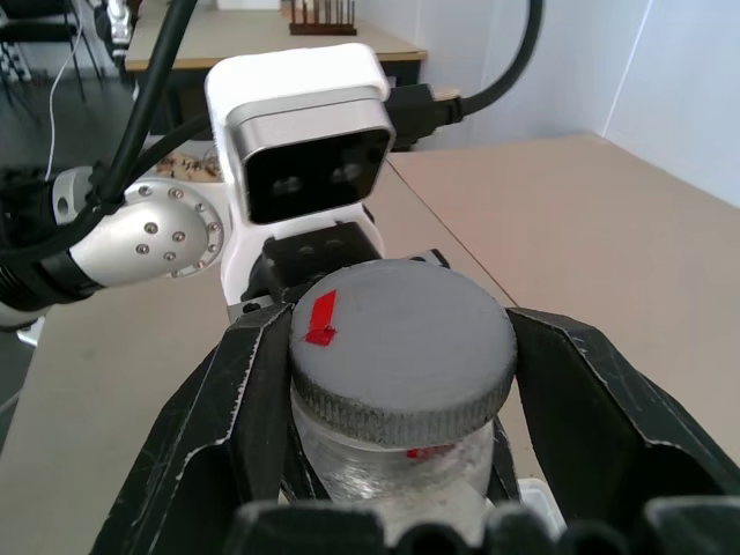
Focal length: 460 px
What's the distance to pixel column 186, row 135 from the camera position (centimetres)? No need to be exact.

14

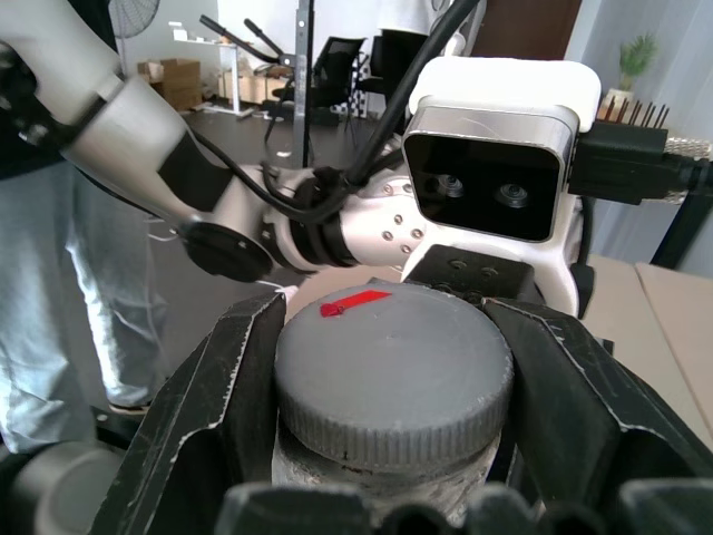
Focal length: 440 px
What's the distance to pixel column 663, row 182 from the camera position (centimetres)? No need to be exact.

10

